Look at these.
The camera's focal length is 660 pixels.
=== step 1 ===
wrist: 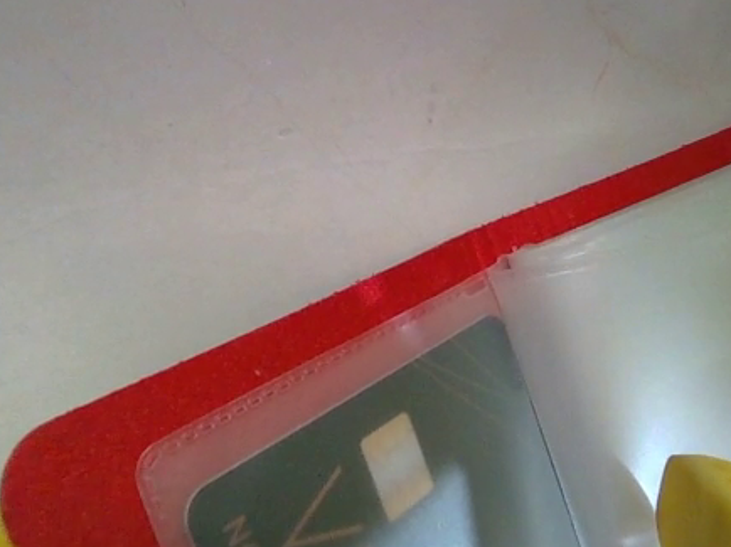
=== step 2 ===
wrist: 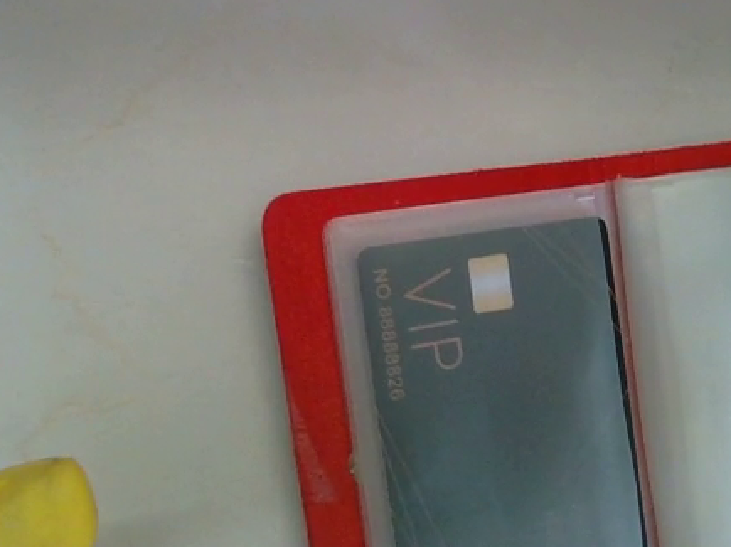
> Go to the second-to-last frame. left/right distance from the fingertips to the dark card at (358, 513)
8 mm to the left.
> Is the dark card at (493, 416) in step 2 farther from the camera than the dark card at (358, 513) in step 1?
Yep.
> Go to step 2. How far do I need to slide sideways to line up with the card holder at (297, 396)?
23 mm to the left.
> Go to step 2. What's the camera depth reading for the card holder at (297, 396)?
127 mm.
